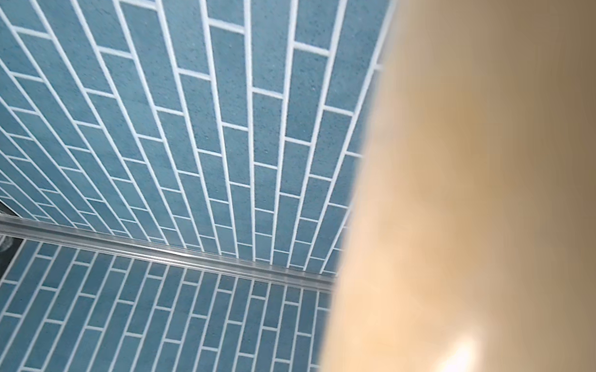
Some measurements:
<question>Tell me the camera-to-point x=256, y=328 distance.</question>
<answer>739 millimeters</answer>
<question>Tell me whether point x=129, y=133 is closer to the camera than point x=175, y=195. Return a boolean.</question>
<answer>true</answer>
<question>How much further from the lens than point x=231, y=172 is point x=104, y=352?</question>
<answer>145 millimeters</answer>
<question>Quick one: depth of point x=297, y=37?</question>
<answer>345 millimeters</answer>
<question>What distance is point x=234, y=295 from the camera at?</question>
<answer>774 millimeters</answer>
